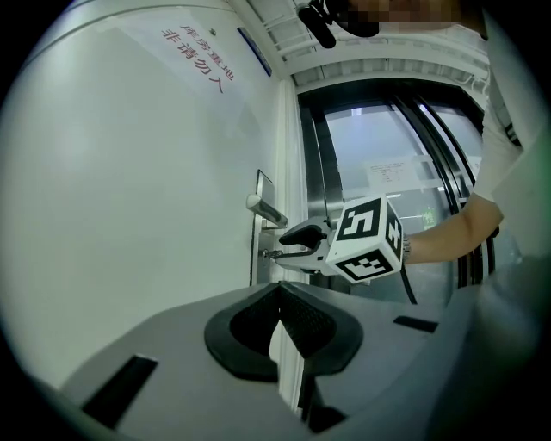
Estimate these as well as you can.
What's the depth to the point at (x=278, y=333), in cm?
26.7 centimetres
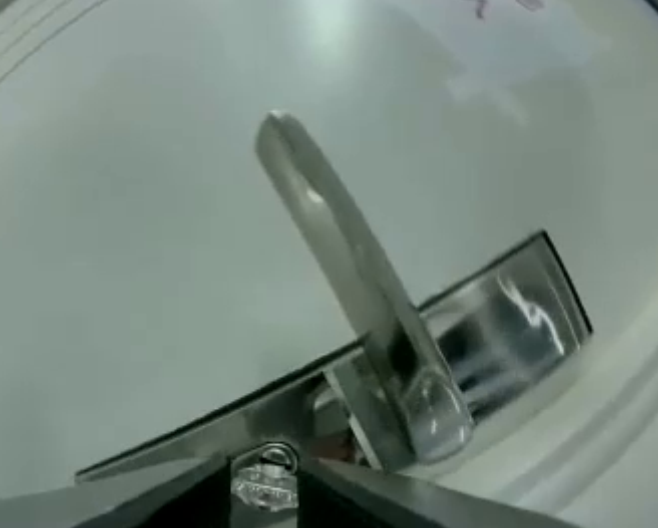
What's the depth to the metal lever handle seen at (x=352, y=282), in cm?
10.0 centimetres
